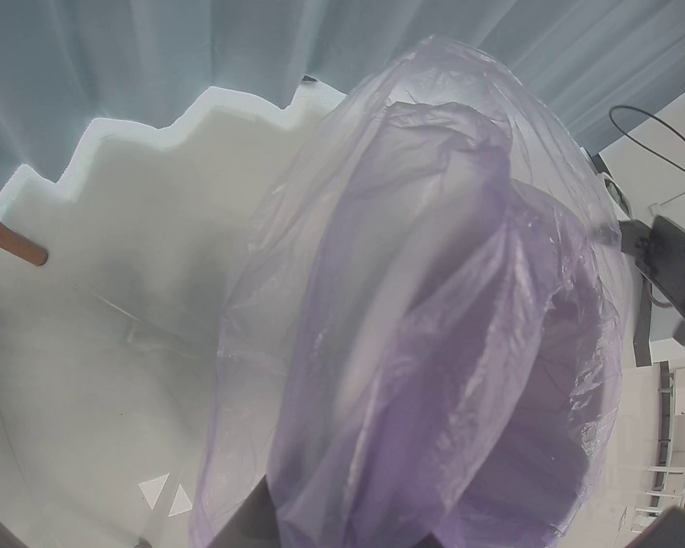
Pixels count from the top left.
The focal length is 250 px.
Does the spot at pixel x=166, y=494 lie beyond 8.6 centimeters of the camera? yes
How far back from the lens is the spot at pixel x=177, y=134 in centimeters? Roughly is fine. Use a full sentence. Measured from the camera, the spot at pixel x=177, y=134 is 35 centimeters away.
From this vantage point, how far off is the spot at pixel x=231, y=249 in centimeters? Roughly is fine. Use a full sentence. The spot at pixel x=231, y=249 appears at a camera distance of 32 centimeters.
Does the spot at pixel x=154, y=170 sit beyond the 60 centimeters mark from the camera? no
